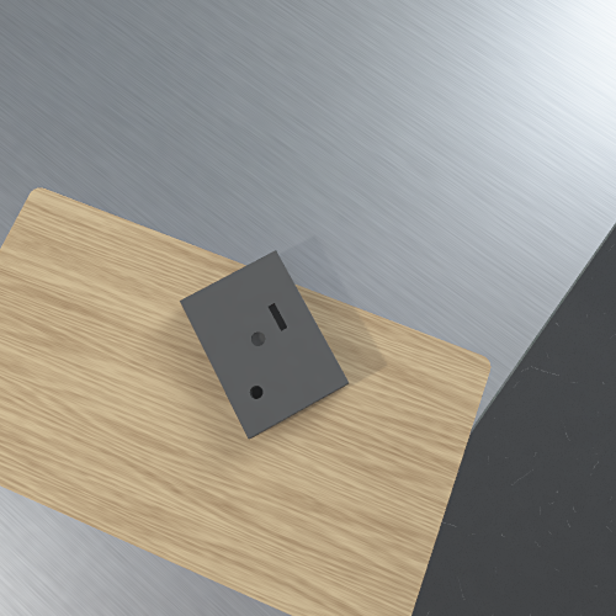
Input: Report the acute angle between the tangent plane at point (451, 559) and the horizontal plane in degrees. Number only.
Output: 0
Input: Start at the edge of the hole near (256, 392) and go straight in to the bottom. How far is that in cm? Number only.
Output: 1.1
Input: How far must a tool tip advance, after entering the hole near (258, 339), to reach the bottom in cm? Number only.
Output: 0.3
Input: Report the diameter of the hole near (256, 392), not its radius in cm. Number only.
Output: 1.0
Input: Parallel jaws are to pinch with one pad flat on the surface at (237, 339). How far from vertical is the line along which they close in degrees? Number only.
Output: 0
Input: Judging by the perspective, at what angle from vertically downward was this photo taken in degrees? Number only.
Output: 11
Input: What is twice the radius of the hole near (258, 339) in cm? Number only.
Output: 1.0
